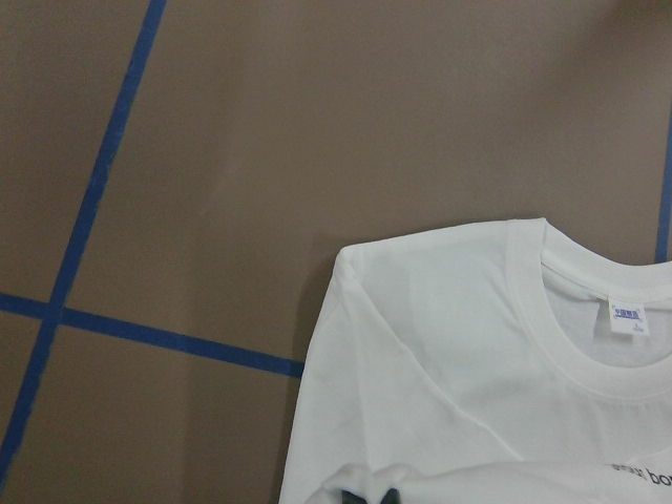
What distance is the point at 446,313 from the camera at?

around 32.7 cm

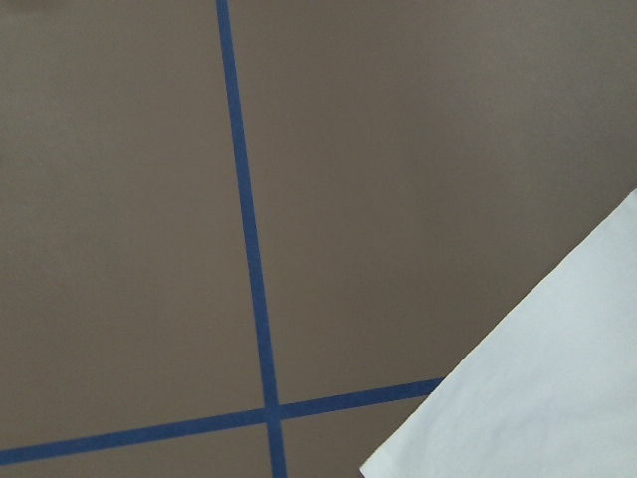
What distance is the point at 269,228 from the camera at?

around 35.3 cm

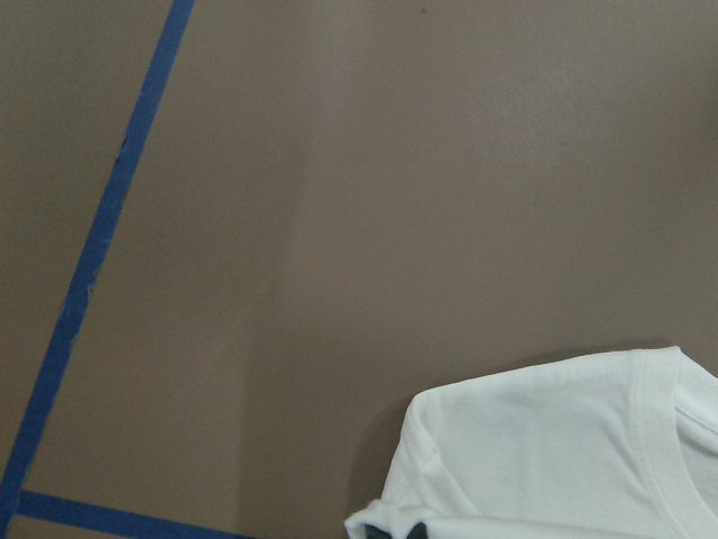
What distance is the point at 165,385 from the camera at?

around 23.0 cm

